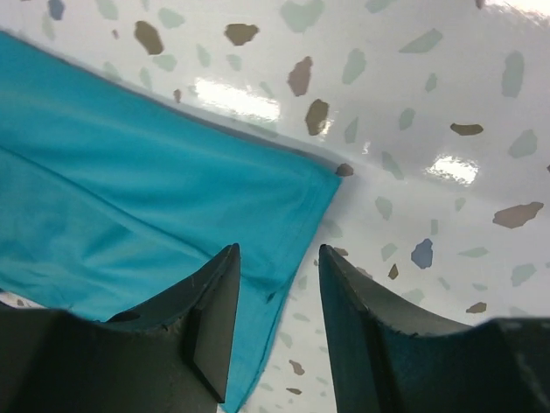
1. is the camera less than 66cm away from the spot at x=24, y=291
Yep
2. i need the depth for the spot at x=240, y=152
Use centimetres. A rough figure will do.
I'd say 22cm.
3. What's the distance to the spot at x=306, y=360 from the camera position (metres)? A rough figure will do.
About 0.30m from the camera.
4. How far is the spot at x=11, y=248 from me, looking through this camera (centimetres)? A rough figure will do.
It's about 39cm away.
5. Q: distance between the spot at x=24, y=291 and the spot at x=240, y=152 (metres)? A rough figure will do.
Around 0.37m, point to point.
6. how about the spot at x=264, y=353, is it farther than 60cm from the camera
Nope
